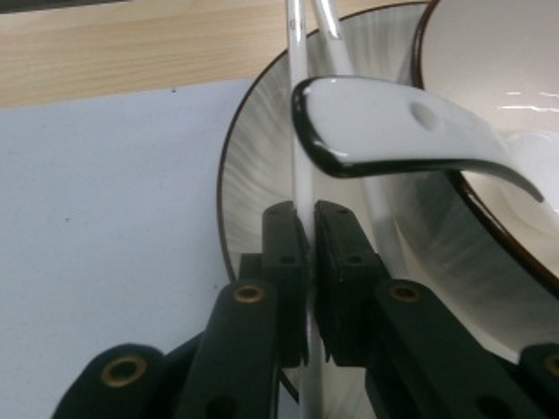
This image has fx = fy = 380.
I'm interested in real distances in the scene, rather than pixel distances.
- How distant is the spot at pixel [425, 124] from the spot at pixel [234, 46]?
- ~0.187m
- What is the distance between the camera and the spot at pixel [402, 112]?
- Roughly 0.058m.
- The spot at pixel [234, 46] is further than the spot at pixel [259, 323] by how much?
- 0.158m.
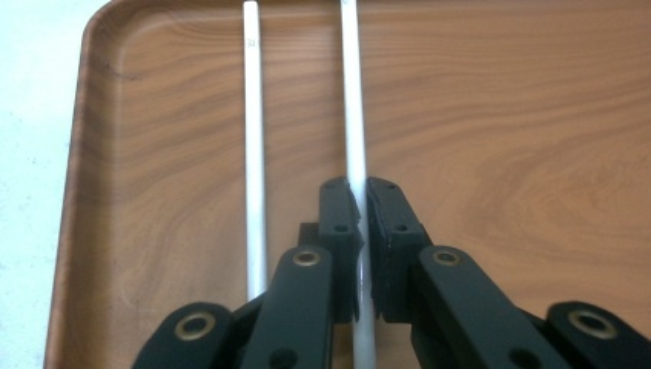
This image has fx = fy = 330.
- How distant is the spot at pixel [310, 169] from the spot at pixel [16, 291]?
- ~0.095m
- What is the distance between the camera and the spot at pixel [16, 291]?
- Roughly 0.094m.
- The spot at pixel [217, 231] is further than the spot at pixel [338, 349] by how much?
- 0.025m.
